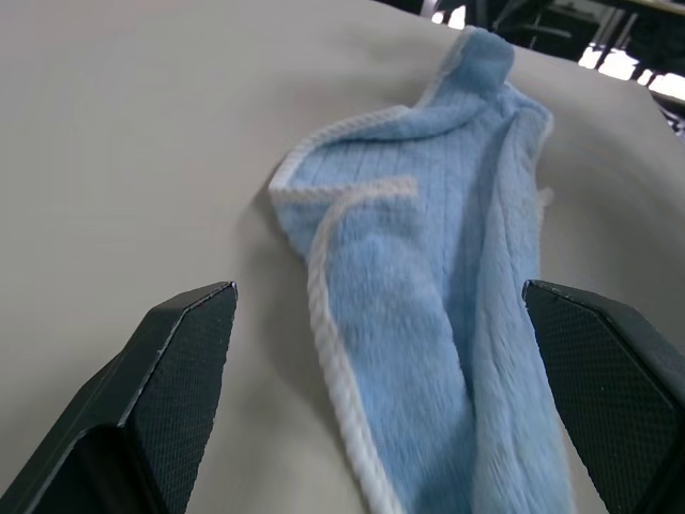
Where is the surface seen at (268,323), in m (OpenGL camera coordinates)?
(-0.030, -0.026, -0.172)

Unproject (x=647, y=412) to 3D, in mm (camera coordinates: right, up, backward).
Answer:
(45, -23, -62)

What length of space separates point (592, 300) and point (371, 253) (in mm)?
83

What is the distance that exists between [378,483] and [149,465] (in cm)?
9.1

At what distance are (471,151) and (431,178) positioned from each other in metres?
0.059

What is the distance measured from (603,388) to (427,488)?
0.081 m

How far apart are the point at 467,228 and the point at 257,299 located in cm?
12.7

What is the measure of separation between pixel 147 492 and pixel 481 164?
0.938 feet

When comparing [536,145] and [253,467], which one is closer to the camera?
[253,467]

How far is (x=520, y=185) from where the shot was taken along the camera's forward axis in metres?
0.248

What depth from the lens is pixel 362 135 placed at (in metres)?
0.278

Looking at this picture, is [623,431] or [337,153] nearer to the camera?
[623,431]

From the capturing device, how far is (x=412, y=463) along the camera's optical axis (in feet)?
0.445

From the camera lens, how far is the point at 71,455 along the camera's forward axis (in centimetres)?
5.2

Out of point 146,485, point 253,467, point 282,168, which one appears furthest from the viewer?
point 282,168

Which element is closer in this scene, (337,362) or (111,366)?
(111,366)

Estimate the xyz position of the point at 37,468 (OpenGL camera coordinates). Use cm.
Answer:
(-3.8, -2.6, -5.2)

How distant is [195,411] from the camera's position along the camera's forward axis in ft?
0.251

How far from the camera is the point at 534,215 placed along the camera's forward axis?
0.762 ft

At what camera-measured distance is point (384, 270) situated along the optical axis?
0.155m

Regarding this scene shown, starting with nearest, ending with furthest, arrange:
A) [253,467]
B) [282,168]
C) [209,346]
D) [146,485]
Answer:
1. [146,485]
2. [209,346]
3. [253,467]
4. [282,168]

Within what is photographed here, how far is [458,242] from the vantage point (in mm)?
229

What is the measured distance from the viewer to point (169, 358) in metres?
0.067
